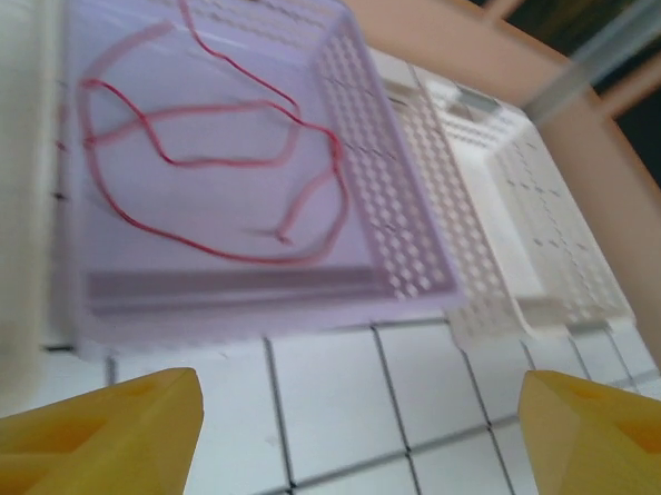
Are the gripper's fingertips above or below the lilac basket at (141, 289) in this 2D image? In the 2D image, the gripper's fingertips are below the lilac basket at (141, 289).
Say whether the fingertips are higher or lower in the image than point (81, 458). In the image, the fingertips appear higher than point (81, 458).
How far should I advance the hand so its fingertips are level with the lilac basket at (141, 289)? Looks like 16.4 centimetres.
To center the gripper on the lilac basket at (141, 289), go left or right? Left!
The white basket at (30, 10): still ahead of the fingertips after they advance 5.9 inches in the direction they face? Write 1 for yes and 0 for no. 1
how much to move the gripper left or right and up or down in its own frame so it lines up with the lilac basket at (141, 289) The sideways and vertical offset from the gripper's axis to the lilac basket at (141, 289) is 13.8 centimetres left and 8.6 centimetres down.
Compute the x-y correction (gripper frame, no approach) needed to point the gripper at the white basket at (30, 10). To center the white basket at (30, 10) on the tool axis, the gripper moves 24.8 centimetres left and 7.5 centimetres up.
